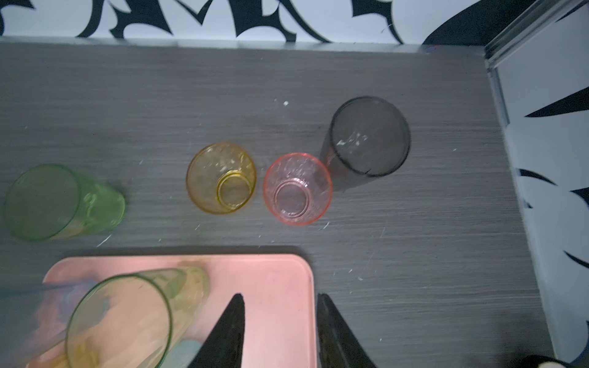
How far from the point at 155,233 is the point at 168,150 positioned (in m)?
0.127

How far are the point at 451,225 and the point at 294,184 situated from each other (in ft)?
0.872

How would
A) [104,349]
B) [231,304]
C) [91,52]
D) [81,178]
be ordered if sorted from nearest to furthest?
[231,304] < [104,349] < [81,178] < [91,52]

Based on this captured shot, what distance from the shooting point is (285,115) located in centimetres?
36.5

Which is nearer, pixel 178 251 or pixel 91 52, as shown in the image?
pixel 178 251

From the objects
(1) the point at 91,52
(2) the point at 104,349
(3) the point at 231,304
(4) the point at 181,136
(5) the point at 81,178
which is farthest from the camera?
(1) the point at 91,52

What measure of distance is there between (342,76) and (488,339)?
1.494 ft

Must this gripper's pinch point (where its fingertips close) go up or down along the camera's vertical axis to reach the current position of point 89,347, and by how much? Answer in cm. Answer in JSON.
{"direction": "down", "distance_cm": 7.5}

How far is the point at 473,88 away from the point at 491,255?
0.285m

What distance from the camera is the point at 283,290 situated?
30.5 cm

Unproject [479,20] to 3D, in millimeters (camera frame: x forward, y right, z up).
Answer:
(385, 369, 290)

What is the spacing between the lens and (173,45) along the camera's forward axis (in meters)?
0.396

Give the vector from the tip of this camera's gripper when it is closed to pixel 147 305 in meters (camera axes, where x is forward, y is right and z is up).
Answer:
(0.083, -0.115, -0.047)

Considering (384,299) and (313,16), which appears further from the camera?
(313,16)

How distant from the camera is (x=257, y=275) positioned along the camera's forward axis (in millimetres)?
308

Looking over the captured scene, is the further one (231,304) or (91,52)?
(91,52)

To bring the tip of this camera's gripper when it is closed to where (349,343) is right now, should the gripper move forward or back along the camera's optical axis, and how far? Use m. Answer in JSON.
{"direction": "back", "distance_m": 0.032}

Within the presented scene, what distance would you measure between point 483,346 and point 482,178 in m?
0.243

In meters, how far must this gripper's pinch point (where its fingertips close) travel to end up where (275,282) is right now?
0.229

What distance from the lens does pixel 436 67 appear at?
397 millimetres

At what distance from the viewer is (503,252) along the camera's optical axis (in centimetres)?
33.0

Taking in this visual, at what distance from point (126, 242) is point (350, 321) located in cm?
35.5

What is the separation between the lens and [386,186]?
346 mm

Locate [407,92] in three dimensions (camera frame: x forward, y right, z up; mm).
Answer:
(383, 235, 163)

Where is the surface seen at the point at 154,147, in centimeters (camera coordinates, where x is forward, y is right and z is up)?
(34.6, -21.4, 6.0)

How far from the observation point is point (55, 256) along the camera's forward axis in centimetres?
30.9

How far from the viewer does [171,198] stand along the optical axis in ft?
1.084
